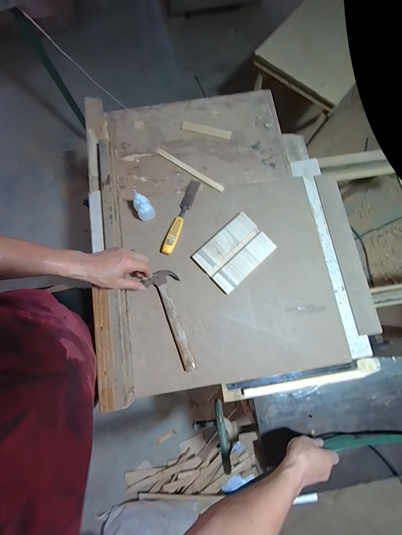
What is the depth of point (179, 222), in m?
0.59
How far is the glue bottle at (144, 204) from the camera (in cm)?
56.8
